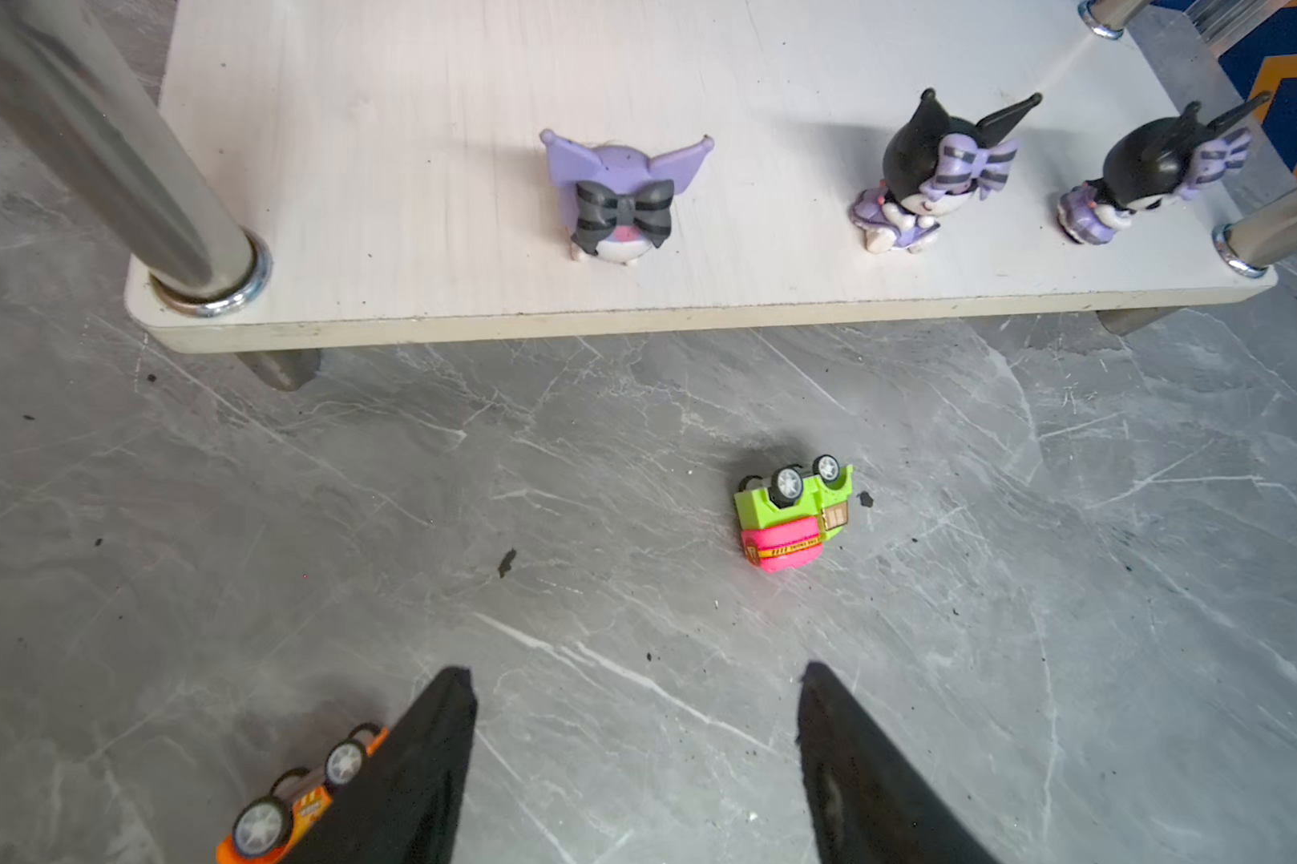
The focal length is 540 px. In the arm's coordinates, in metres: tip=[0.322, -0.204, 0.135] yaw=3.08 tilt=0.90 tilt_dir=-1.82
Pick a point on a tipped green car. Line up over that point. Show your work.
Tipped green car: pixel (793, 515)
Where the gripper would land: (555, 669)
Offset right in the image: about 0.091 m
Offset up in the image: about 0.053 m
Image right, in the arm's axes = (cos(yaw), sin(yaw)) = (cos(3.08), sin(3.08)) = (-0.998, 0.062)
Image up, in the arm's axes = (-sin(yaw), cos(yaw)) = (-0.062, -0.998)
Move = offset right * image right + offset up * image up = 0.091 * (-0.998, 0.062) + 0.053 * (-0.062, -0.998) = (-0.094, -0.047) m
Target = tip + move = (0.322, -0.204) + (-0.094, -0.047) = (0.228, -0.251) m
Length of the move = sqrt((-0.094)^2 + (-0.047)^2) = 0.105 m
Lined up before moving (within 0.02 m)? 0.105 >= 0.02, so no
